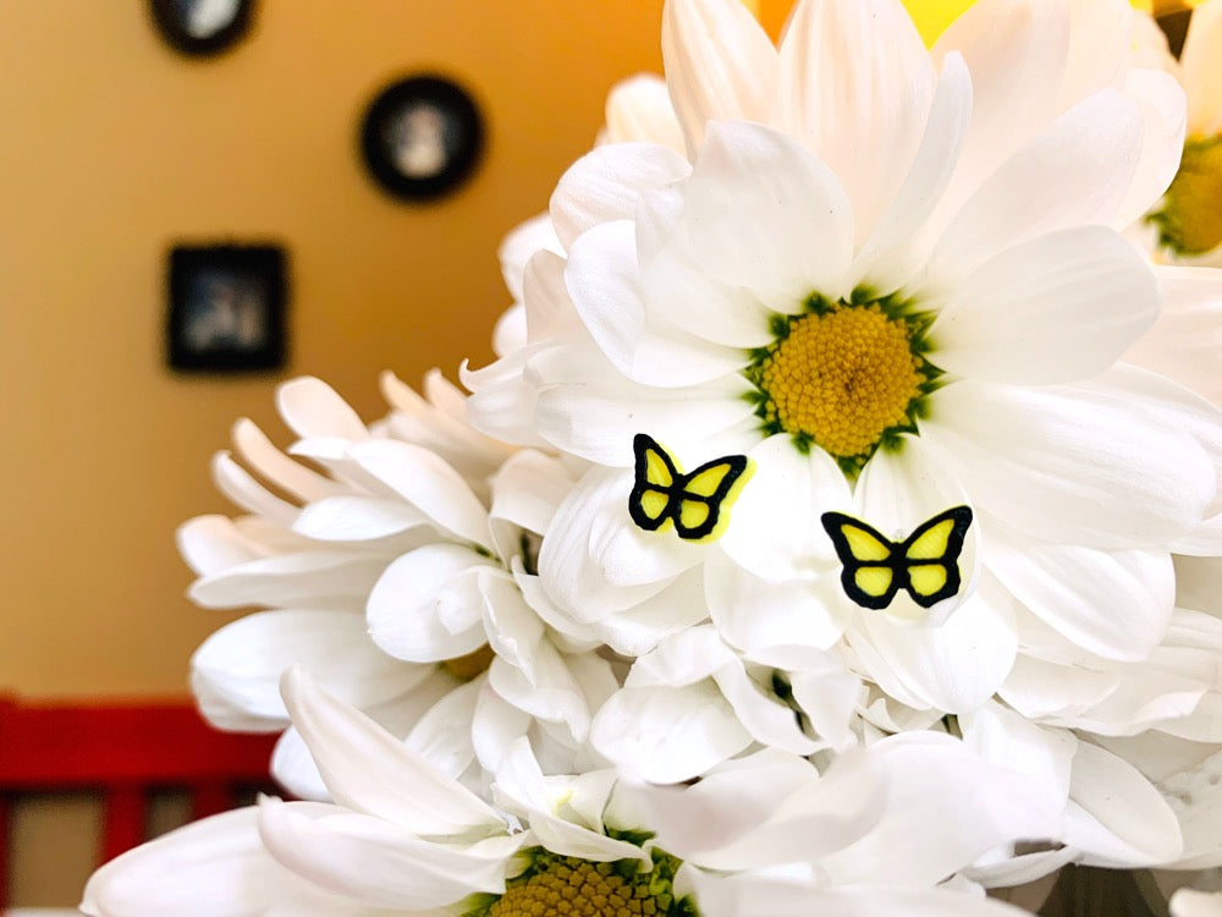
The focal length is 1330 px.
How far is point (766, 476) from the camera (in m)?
0.120
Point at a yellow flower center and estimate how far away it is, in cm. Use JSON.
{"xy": [843, 378], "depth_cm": 12.2}
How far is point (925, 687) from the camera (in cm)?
11.3
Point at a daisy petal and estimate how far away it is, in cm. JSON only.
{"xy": [937, 822], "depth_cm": 10.0}
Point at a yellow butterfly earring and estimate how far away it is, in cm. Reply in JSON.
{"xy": [900, 559], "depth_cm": 10.9}
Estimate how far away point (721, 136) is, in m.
0.106
